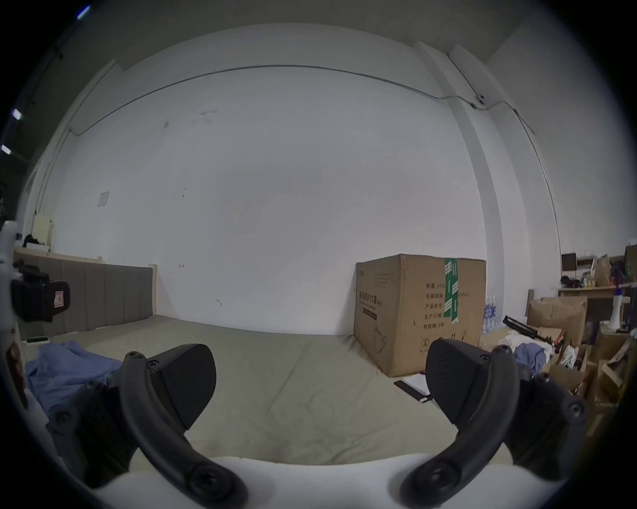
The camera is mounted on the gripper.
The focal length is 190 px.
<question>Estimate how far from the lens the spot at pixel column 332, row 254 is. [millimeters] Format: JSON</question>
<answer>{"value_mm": 1260}</answer>
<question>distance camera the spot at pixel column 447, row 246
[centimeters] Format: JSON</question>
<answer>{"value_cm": 136.0}</answer>
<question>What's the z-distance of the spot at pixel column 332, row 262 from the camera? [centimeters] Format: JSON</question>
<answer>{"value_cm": 125.5}</answer>
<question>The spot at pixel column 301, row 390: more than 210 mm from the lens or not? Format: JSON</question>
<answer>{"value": true}</answer>
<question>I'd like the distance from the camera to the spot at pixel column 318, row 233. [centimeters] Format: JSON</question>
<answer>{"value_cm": 126.5}</answer>
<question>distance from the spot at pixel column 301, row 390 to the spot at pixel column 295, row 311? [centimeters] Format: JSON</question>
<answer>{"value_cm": 68.4}</answer>
